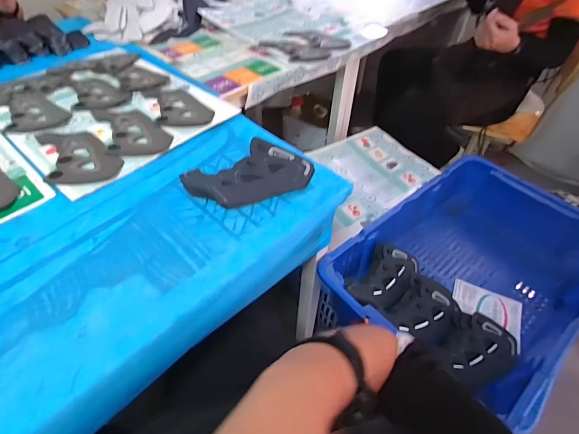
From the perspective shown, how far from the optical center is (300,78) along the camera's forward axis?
1015 millimetres

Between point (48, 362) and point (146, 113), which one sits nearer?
point (48, 362)

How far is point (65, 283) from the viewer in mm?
460

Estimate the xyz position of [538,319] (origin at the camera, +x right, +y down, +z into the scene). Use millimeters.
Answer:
(662, 272, 917)

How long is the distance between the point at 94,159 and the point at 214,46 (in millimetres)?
591

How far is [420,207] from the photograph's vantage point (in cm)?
101.1

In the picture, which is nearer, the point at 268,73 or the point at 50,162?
the point at 50,162

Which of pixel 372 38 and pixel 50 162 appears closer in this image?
pixel 50 162

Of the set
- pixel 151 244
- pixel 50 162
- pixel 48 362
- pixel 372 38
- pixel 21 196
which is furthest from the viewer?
pixel 372 38

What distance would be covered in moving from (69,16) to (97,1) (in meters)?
0.159

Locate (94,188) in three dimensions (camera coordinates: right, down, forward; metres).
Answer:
(-0.341, -0.050, 0.592)

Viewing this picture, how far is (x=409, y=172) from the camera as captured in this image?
1.247 metres

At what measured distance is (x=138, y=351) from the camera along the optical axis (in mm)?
410

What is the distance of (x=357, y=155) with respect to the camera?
1298mm

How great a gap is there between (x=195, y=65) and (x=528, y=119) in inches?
51.95

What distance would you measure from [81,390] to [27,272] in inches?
7.89

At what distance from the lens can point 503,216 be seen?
1119 millimetres

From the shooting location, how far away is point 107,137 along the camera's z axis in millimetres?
684

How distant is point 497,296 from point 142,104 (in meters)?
1.031

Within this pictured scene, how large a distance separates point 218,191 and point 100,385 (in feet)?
1.013

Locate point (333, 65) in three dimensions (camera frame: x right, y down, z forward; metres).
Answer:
(0.141, -0.489, 1.099)

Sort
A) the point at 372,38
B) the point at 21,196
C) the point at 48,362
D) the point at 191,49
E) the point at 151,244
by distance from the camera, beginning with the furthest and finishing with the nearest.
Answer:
the point at 372,38 → the point at 191,49 → the point at 21,196 → the point at 151,244 → the point at 48,362

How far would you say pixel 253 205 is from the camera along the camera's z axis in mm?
572
